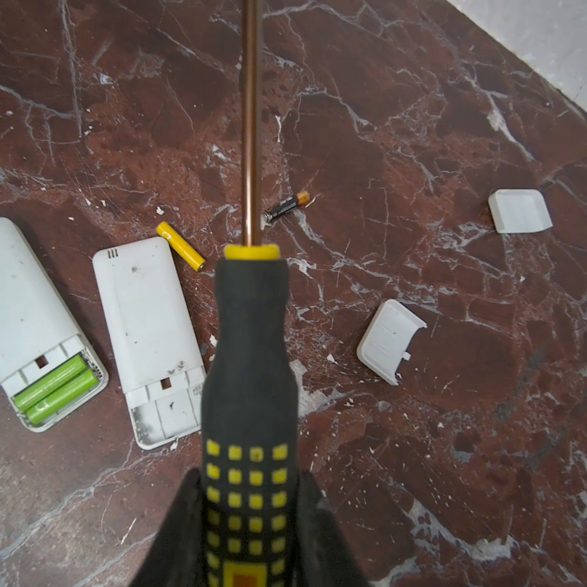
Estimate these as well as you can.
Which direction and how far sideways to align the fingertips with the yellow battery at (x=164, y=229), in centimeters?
For the yellow battery at (x=164, y=229): 5.8 centimeters left.
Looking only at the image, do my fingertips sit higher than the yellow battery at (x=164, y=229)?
No.
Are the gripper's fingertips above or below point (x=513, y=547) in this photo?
In the photo, the gripper's fingertips are above point (x=513, y=547).
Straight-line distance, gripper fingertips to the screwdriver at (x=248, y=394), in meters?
Estimated at 0.038 meters.
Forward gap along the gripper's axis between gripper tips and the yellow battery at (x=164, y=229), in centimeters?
18.3 centimeters along the approach axis.
